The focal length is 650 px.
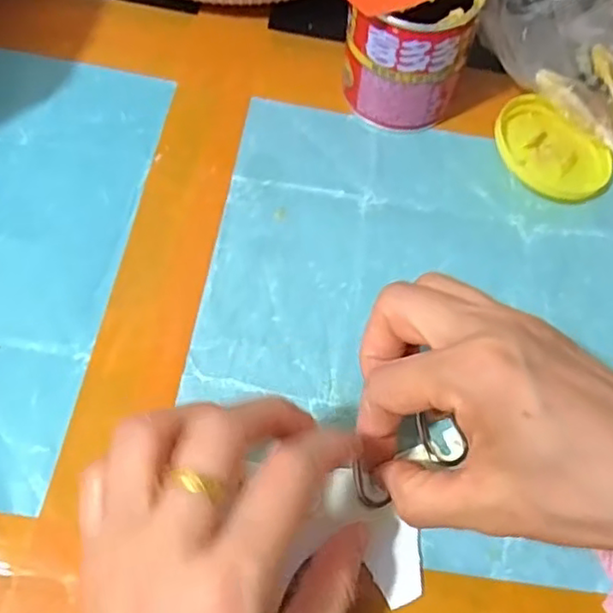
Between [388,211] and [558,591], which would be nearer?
[558,591]

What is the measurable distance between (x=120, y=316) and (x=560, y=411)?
0.20 m

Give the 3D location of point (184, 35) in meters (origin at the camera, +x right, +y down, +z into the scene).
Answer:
(-0.071, -0.159, 0.390)

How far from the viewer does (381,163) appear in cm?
35.9

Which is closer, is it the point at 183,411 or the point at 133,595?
the point at 133,595

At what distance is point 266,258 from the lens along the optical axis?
0.33 meters

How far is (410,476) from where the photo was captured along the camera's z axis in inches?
9.58

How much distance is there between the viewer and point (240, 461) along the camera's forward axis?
20.2 centimetres

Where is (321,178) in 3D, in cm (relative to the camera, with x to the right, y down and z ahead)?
(0.8, -6.8, 34.9)

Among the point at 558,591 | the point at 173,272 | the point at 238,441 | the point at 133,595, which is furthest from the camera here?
the point at 173,272

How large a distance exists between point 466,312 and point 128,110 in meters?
0.23

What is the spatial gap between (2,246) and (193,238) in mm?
90

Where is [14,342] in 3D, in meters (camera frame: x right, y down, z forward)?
(-0.132, 0.016, 0.298)

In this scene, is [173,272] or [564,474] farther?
[173,272]

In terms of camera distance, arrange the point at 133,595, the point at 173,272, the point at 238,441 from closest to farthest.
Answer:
the point at 133,595, the point at 238,441, the point at 173,272

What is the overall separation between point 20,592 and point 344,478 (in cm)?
13.4

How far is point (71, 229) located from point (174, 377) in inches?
3.68

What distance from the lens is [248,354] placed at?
0.989ft

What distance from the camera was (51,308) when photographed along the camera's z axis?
30.6 cm

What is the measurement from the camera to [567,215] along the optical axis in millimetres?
345

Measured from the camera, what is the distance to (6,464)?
0.893 ft

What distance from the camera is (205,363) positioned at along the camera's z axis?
0.30 metres
